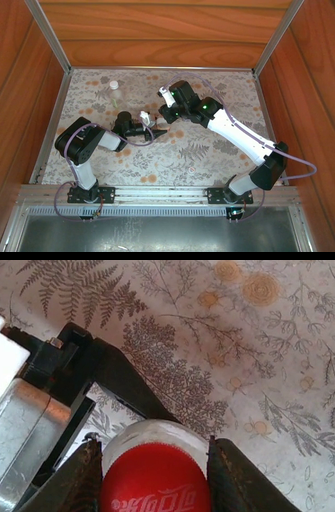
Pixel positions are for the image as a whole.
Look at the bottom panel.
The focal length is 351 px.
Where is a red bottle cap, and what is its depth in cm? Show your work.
Pixel: (155, 499)
Edges: (101, 498), (209, 498)
Size in the image = 209 - 101 = 108 px
Real size ≈ 2.7 cm
Distance = focal length · real size / size in the image = 351 · 2.7 / 108 = 8.8 cm
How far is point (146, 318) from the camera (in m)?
0.37
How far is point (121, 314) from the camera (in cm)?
37.5
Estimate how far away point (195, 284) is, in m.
0.38
